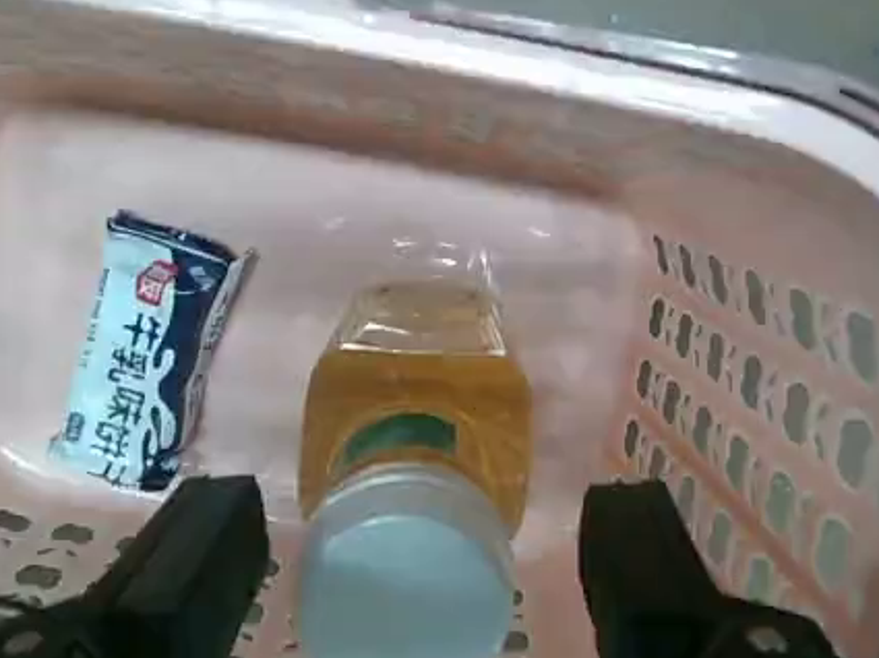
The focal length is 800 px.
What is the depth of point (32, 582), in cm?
25.3
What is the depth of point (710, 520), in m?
0.220
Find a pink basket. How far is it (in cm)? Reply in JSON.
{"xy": [780, 309], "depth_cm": 19.2}
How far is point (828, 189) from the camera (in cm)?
13.6
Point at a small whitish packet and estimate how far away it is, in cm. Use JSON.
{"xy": [170, 282], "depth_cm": 26.9}
